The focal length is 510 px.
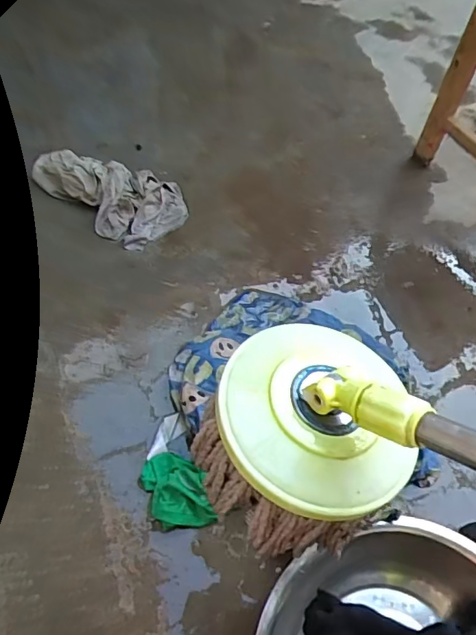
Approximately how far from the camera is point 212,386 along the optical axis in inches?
28.05

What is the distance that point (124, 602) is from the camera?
62.1 cm

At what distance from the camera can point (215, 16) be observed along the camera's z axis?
1404 mm

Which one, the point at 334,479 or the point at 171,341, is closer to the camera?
the point at 334,479

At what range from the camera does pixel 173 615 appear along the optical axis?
0.619 meters

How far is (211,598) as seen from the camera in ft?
2.067

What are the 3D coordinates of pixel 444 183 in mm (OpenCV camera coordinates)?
(443, -287, 1089)

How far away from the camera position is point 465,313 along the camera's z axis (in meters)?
0.916

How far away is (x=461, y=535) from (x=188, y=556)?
0.338 m

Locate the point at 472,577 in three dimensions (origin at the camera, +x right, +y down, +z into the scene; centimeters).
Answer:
(28.6, 31.7, 61.9)

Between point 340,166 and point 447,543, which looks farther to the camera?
point 340,166

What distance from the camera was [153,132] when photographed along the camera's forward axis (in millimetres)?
1095

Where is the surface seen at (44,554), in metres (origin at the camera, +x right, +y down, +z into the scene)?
(-0.245, 0.300, 0.643)

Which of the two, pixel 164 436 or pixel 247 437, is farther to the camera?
pixel 164 436

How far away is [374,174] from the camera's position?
42.60 inches

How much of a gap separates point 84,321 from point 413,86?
3.390 ft

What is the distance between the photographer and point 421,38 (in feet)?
4.660

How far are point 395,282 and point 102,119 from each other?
0.695 meters

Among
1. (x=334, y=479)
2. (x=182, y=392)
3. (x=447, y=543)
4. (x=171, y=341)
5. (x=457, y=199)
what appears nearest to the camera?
(x=334, y=479)

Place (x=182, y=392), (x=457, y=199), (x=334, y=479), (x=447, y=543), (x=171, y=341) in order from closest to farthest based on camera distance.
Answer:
(x=334, y=479) < (x=447, y=543) < (x=182, y=392) < (x=171, y=341) < (x=457, y=199)

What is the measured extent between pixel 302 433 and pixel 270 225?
0.665 meters

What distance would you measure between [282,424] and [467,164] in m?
0.934

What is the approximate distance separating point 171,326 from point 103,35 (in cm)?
90.0
